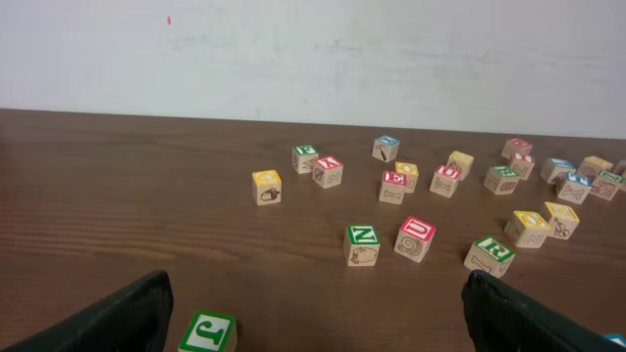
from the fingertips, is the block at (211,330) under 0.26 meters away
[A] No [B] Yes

[B] Yes

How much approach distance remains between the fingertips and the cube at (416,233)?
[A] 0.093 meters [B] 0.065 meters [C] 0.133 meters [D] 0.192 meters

[D] 0.192 meters

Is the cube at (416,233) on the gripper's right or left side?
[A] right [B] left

[A] right

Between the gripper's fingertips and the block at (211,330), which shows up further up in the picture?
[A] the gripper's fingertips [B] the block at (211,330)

[A] the gripper's fingertips

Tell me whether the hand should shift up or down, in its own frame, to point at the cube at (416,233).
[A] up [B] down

[B] down

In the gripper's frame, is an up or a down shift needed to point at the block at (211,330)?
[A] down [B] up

[A] down

